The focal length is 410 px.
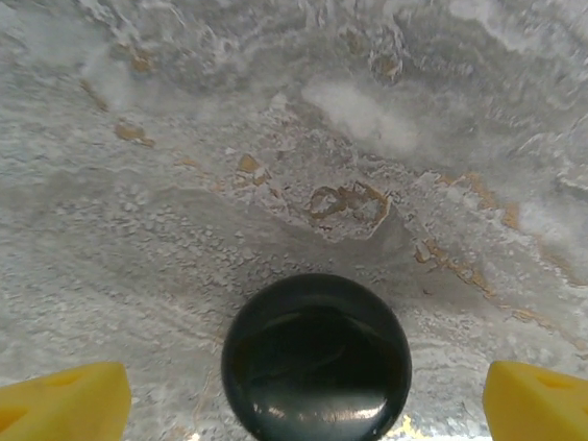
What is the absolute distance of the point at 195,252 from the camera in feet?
0.394

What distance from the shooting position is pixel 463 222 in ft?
0.377

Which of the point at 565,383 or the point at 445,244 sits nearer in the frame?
the point at 565,383

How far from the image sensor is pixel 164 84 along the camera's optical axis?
115mm

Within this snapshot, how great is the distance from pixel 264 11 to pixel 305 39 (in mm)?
13

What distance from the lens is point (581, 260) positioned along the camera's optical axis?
11.4cm

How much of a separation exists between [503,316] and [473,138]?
52 mm

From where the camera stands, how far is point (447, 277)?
0.117m

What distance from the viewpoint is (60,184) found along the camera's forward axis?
0.120 m

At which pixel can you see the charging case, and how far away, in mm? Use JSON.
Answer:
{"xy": [315, 367], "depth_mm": 98}

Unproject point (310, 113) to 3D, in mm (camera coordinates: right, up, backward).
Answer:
(5, 30, -114)

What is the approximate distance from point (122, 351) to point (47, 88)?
81mm

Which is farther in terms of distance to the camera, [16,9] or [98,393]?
[16,9]

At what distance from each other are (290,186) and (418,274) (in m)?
0.045

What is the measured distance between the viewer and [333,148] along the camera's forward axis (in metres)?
0.115

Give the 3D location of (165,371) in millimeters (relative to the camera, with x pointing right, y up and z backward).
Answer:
(-40, -47, -125)

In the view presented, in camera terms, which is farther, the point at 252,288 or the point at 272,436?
the point at 252,288

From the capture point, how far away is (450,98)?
0.111m
